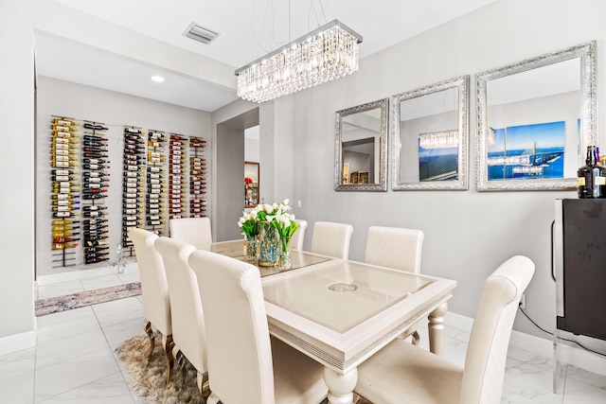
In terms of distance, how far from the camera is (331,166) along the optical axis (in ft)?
12.4

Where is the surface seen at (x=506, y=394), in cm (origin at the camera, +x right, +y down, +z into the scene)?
(126, 119, 180)

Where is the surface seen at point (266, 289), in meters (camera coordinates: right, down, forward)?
(-0.19, 0.46, 1.52)

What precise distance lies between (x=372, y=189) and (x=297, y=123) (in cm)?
164

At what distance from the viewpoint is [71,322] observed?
282cm

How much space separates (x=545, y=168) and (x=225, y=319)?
2476 millimetres

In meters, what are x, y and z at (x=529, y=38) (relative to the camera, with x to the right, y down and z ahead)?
(1.77, -1.28, 2.26)

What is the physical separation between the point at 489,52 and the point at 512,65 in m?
0.25

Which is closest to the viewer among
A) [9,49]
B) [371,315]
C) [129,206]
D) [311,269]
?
[371,315]

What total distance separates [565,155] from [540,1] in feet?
3.95

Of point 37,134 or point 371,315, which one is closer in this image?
point 371,315

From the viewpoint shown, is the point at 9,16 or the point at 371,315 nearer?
the point at 371,315

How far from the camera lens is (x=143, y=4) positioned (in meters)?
2.55

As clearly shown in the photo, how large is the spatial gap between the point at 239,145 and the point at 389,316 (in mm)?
5396

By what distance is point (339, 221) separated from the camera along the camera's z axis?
3.71 m

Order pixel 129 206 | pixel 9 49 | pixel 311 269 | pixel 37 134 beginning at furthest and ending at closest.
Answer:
pixel 129 206 → pixel 37 134 → pixel 9 49 → pixel 311 269

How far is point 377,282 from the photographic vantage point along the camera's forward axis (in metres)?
1.65

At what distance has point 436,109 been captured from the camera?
2.79 metres

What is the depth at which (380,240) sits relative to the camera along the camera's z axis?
2.25 meters

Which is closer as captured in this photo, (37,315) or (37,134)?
(37,315)

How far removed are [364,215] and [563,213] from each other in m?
1.84

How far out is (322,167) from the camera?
390 centimetres

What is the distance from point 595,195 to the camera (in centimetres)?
179
